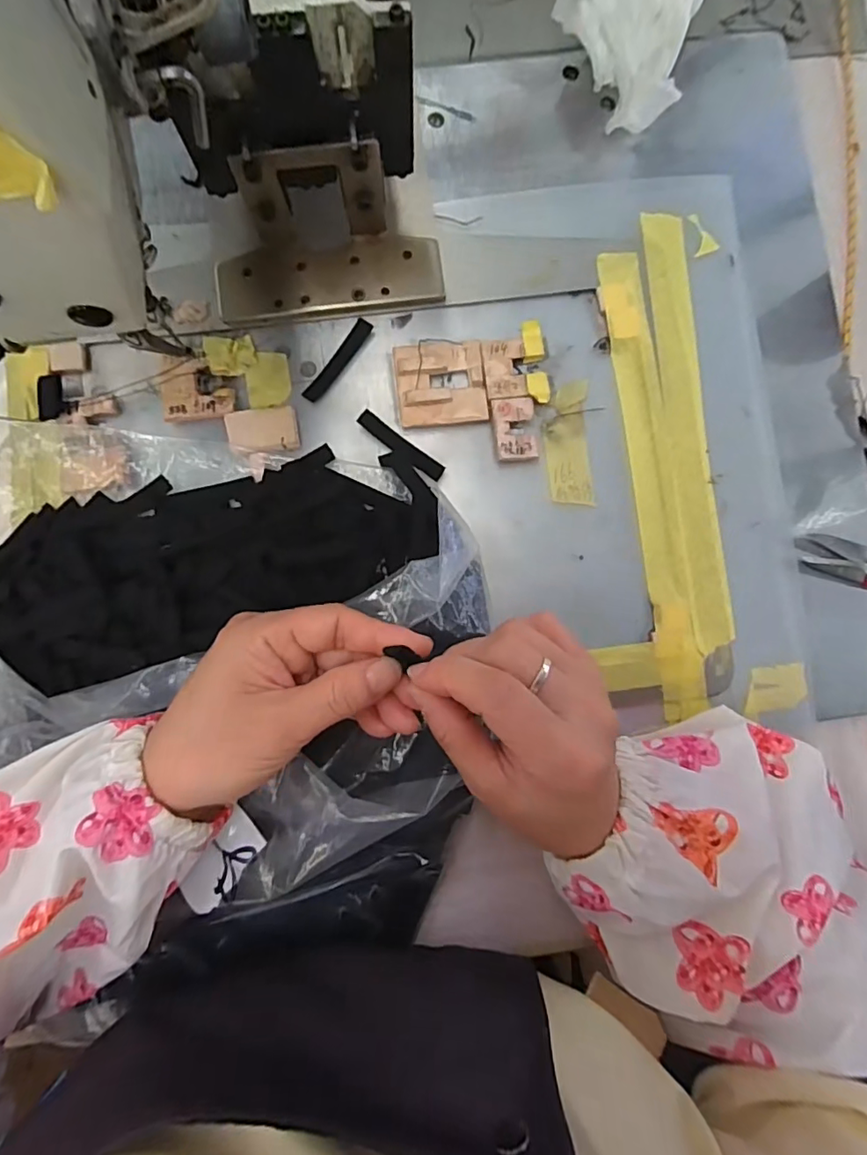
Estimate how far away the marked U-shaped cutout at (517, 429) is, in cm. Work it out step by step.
Edge pixels: (514, 397), (514, 462)
True span ≈ 3.6 cm
Span in the image = 462 - 397 = 65 px
Focal length ≈ 530 px
Depth = focal length × true span / span in the image = 530 × 3.6 / 65 = 29.4 cm
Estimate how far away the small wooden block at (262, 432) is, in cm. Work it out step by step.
Edge pixels: (227, 435), (298, 428)
True span ≈ 3.9 cm
Span in the image = √((298 - 227)² + (435 - 428)²) = 71 px
Depth = focal length × true span / span in the image = 530 × 3.9 / 71 = 29.1 cm
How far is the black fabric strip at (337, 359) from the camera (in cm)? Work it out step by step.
Edge pixels: (369, 322), (308, 401)
True span ≈ 5.6 cm
Span in the image = √((369 - 308)² + (401 - 322)²) = 100 px
Depth = focal length × true span / span in the image = 530 × 5.6 / 100 = 29.7 cm
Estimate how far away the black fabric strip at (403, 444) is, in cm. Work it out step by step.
Edge pixels: (359, 415), (441, 477)
True span ≈ 5.7 cm
Span in the image = √((441 - 359)² + (477 - 415)²) = 103 px
Depth = focal length × true span / span in the image = 530 × 5.7 / 103 = 29.3 cm
